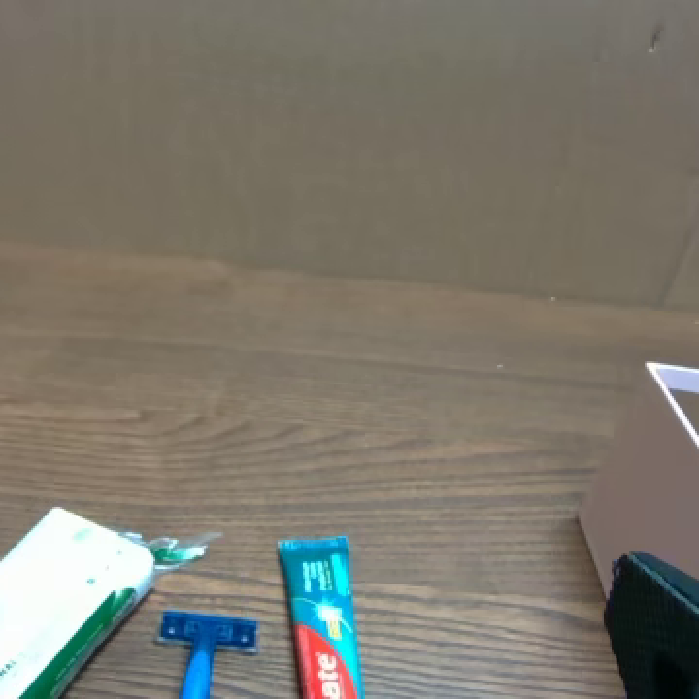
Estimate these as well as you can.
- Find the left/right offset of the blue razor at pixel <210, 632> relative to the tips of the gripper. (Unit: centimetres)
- 3.9 centimetres left.
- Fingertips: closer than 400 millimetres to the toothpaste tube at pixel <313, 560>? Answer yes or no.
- Yes.
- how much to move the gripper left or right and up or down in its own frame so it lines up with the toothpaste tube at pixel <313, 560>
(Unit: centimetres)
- 0.4 centimetres right, 14.8 centimetres down.
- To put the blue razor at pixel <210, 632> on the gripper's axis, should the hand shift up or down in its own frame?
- Down.
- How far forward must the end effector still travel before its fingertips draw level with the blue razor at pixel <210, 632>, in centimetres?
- 11.2 centimetres.
